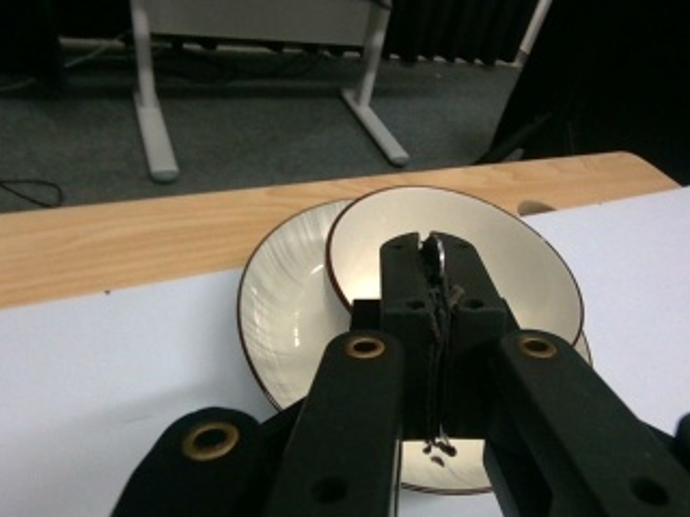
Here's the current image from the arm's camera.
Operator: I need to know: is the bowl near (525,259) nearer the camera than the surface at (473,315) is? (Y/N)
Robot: N
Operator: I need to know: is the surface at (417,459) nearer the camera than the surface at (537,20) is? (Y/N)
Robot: Y
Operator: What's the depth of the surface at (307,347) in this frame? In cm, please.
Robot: Approximately 23.1 cm
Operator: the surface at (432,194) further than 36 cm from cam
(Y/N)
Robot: N
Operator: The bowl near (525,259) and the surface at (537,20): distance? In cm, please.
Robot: Approximately 276.4 cm
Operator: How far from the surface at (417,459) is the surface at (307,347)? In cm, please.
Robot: Approximately 7.7 cm
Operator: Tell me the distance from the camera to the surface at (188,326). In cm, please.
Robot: Approximately 24.0 cm
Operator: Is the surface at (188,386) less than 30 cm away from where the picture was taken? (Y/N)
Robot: Y
